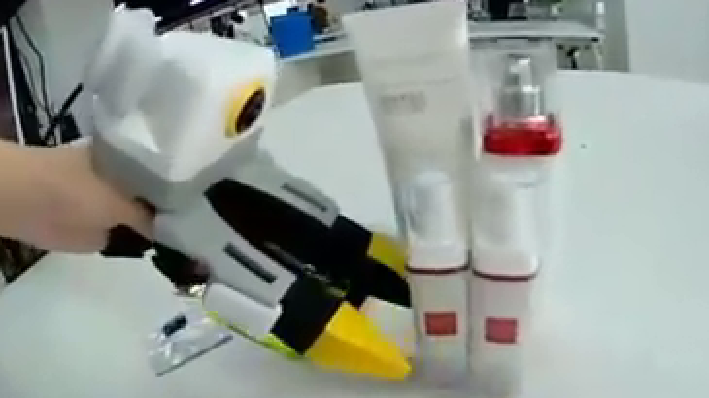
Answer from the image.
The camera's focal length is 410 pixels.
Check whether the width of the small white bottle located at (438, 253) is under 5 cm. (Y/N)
Y

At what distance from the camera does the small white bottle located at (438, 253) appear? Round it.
0.16 m.

